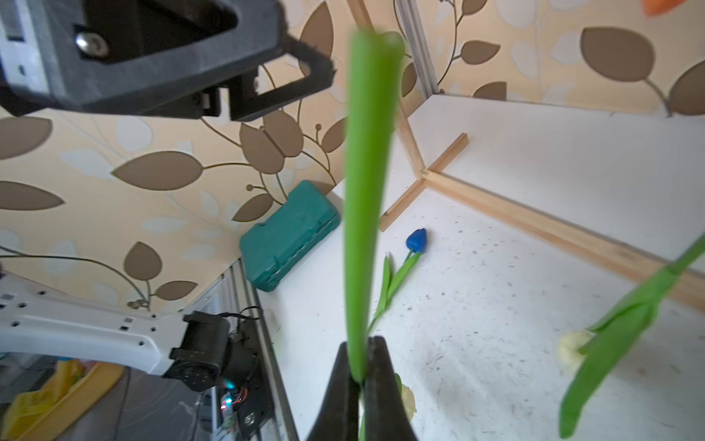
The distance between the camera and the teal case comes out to 58 centimeters.
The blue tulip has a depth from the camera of 42 centimeters.
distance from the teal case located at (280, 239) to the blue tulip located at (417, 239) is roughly 33 centimeters
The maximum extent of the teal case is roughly 25 centimeters.
